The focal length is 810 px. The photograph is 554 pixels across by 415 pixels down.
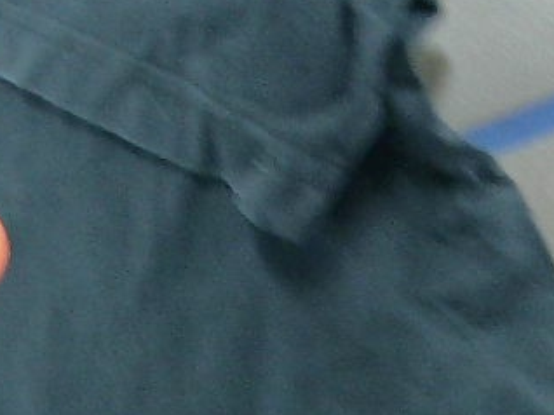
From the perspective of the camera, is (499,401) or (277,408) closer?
(499,401)

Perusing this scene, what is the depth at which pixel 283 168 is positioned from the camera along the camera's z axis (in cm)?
21.6

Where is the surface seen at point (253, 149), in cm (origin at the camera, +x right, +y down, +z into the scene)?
(-0.6, -1.6, 22.2)

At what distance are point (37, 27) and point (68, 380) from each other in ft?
0.39

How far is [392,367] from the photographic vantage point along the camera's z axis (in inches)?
8.26

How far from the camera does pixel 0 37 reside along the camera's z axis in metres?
0.29

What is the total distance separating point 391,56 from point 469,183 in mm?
39

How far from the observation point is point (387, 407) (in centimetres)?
20.9

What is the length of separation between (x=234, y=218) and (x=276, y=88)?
0.04 metres

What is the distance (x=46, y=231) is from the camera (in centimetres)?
26.5

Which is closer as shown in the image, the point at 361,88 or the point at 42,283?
the point at 361,88

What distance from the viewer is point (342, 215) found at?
0.22m

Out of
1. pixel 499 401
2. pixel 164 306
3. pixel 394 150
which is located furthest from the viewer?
pixel 164 306

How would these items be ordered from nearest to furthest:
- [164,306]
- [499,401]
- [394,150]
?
[499,401], [394,150], [164,306]

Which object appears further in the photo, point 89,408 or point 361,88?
point 89,408

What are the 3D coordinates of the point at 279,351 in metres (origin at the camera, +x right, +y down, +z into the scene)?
(0.001, 0.040, 0.224)

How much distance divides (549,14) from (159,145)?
11.9 centimetres

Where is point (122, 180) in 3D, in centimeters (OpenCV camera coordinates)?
(-4.8, -0.8, 25.7)

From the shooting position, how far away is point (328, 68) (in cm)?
21.4

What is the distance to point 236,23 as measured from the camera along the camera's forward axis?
0.762ft

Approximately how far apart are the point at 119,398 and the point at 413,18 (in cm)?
13.8

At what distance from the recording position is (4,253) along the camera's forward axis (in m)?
0.27

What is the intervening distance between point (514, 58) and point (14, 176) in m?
0.16
